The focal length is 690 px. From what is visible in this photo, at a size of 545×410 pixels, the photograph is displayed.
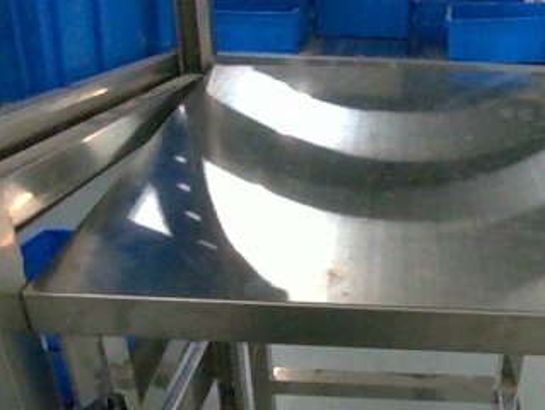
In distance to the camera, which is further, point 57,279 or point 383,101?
point 383,101

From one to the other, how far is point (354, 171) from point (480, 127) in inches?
8.24

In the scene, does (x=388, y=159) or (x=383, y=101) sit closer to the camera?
(x=388, y=159)

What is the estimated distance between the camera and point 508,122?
834 millimetres

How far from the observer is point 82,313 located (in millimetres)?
521

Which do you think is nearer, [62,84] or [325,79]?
[62,84]

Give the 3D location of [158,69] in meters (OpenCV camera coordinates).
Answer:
(-0.158, -0.188, 0.997)

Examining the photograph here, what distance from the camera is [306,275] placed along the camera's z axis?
535 millimetres

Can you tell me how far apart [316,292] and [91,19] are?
53.3 centimetres

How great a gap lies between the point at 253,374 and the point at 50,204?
788 mm

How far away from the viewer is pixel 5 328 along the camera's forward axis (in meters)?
0.505

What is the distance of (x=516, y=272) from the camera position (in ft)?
1.698

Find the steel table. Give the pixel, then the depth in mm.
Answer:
(412,178), 695 mm

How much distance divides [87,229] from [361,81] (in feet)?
1.734

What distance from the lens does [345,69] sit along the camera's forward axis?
1.036 meters

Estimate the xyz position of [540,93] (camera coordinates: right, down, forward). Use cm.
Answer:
(37.2, -15.6, 93.6)

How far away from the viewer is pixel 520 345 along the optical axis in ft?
1.559

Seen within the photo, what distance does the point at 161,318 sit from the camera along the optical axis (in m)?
0.514
